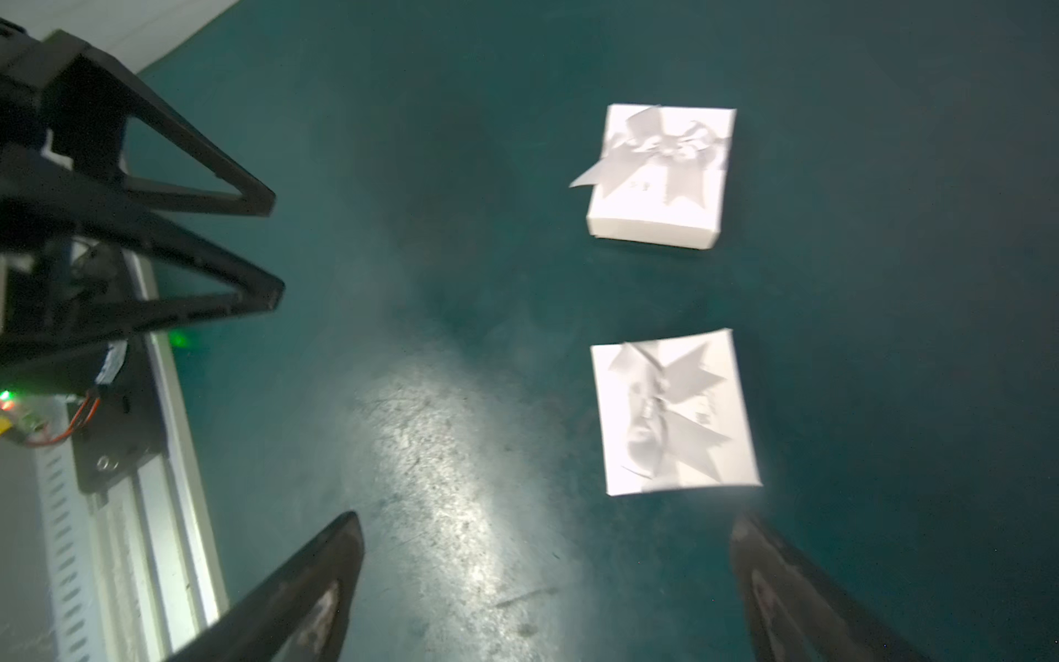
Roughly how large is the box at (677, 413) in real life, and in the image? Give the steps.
Physical size ≈ 7.7 cm
Edge pixels: (601, 423), (744, 406)
Apparent size = √((744 − 601)² + (423 − 406)²) = 144 px
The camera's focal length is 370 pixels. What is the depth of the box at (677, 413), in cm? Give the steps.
Distance = focal length × physical size / apparent size = 370 × 7.7 / 144 = 19.8 cm
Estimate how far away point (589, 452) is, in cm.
23.5
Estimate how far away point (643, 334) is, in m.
0.245
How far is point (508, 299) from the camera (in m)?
0.267
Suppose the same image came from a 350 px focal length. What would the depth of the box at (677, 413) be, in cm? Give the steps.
Distance = focal length × physical size / apparent size = 350 × 7.7 / 144 = 18.7 cm
